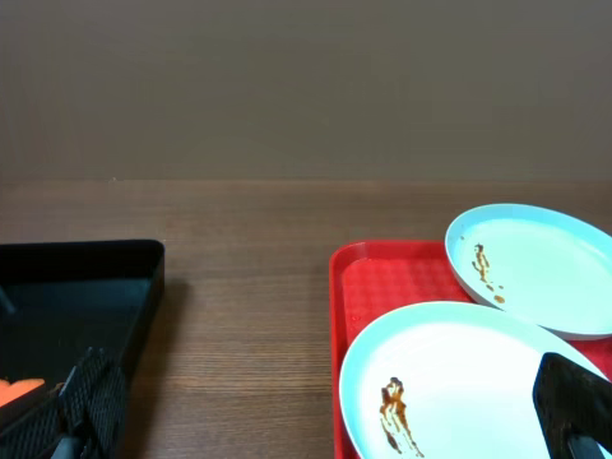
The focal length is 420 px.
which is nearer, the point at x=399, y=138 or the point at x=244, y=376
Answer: The point at x=244, y=376.
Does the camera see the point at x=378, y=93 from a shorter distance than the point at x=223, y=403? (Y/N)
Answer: N.
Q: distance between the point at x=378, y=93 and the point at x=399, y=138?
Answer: 0.072 meters.
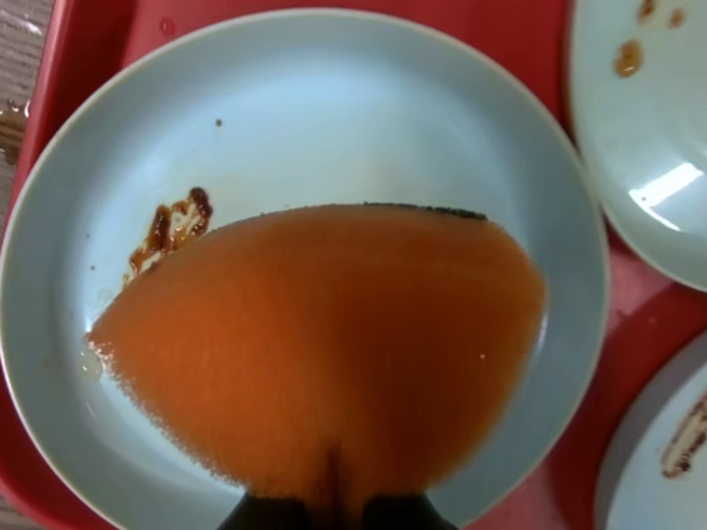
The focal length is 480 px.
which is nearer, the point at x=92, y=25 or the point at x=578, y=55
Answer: The point at x=92, y=25.
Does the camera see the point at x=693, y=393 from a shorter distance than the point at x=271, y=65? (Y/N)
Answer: N.
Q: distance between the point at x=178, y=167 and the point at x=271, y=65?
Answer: 0.041 meters.
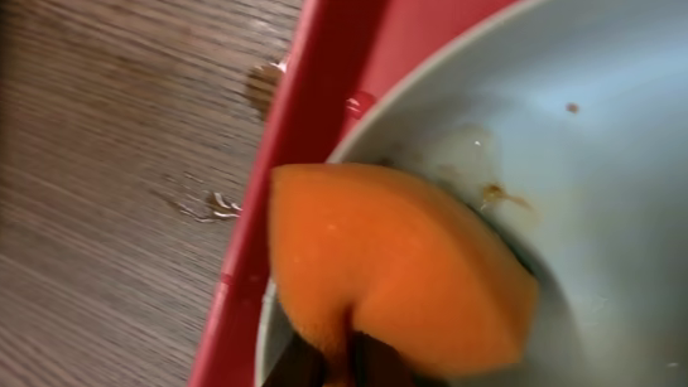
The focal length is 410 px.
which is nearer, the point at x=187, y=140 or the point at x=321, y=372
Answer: The point at x=321, y=372.
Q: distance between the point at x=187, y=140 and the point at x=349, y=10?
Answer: 0.063 meters.
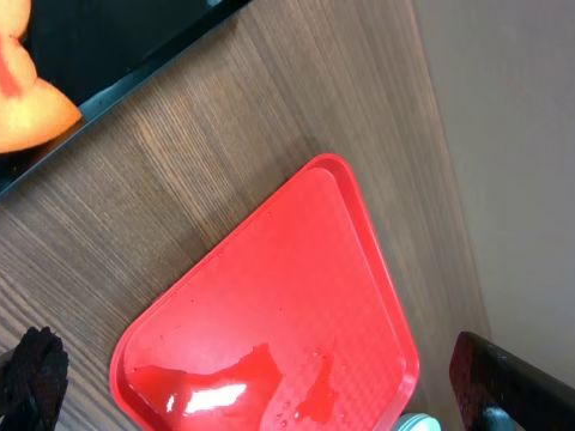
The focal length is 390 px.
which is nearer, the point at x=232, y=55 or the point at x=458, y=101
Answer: The point at x=232, y=55.
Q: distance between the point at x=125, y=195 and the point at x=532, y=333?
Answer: 0.767 meters.
